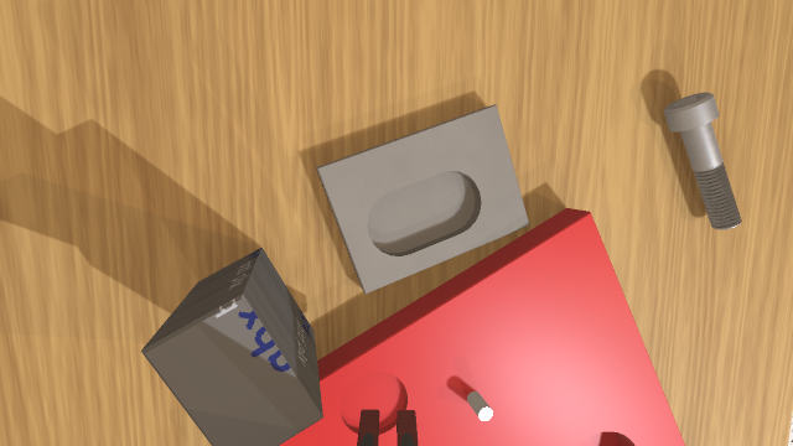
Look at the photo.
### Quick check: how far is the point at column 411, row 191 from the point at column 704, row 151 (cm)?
Approx. 13.2 cm

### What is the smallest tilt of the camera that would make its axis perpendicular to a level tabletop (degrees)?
Approx. 16°

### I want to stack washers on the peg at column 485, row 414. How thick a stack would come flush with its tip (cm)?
Approx. 1.2 cm

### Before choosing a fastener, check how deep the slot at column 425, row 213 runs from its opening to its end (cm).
Approx. 0.6 cm

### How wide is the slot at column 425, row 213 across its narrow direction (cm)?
Approx. 2.6 cm

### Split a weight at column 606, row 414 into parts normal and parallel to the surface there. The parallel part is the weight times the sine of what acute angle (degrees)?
Approx. 0°

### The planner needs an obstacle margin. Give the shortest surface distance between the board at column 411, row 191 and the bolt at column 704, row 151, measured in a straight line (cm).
Approx. 7.8 cm

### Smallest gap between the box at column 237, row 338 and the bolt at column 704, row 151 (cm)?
Approx. 17.9 cm

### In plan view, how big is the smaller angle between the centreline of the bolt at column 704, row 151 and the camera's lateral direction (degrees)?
Approx. 62°

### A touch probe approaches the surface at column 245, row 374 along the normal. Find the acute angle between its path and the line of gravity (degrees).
Approx. 0°

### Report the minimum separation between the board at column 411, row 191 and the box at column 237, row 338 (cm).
Approx. 2.5 cm

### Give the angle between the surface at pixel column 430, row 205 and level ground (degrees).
Approx. 0°

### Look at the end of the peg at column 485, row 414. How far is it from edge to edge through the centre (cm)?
Approx. 0.6 cm

